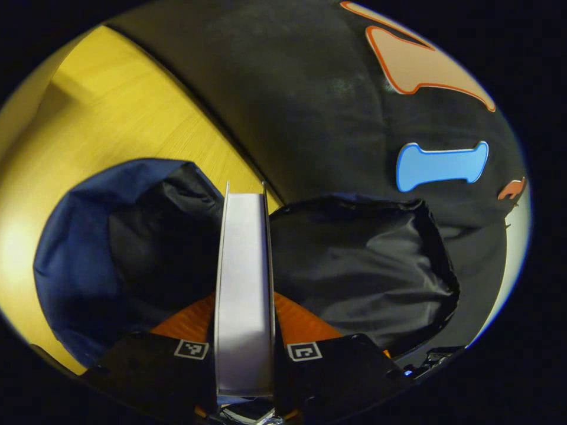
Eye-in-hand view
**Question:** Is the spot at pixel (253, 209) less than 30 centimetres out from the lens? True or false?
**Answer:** true

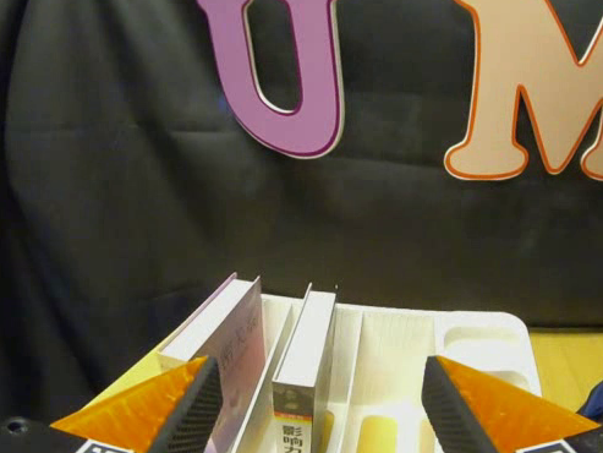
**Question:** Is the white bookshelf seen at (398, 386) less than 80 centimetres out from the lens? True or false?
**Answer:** true

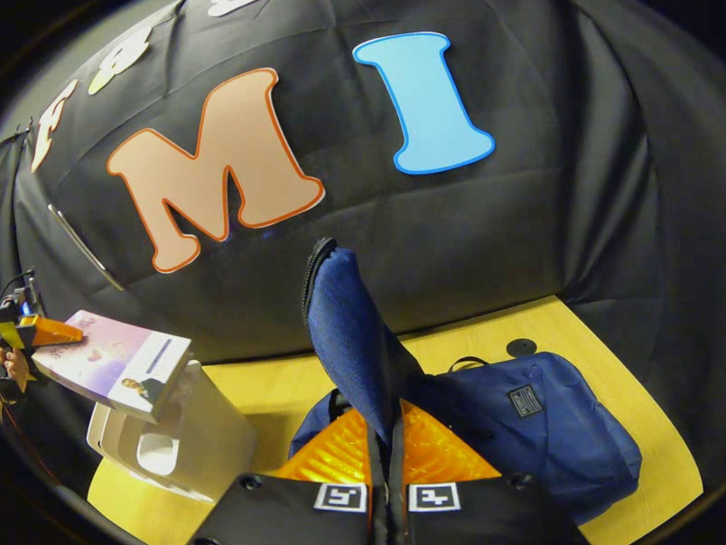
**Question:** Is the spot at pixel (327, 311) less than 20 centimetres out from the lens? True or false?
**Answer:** true

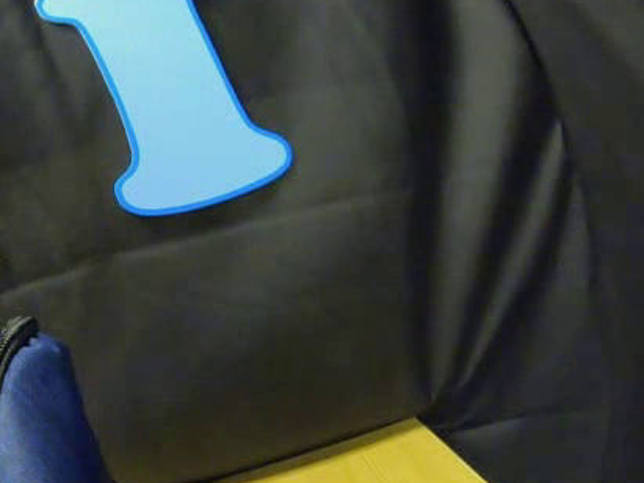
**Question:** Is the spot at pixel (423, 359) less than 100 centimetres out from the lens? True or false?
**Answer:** true

